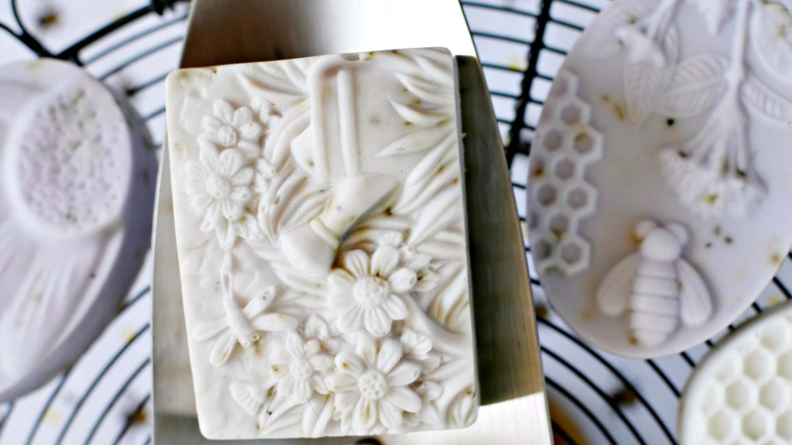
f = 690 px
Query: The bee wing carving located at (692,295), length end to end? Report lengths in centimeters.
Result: about 1.6 centimetres
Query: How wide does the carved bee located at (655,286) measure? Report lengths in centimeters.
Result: about 2.6 centimetres
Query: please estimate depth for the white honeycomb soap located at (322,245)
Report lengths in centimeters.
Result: about 13.3 centimetres
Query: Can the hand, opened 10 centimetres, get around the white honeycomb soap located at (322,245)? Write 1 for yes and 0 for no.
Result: 1
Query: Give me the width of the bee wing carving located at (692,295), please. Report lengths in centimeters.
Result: about 0.7 centimetres
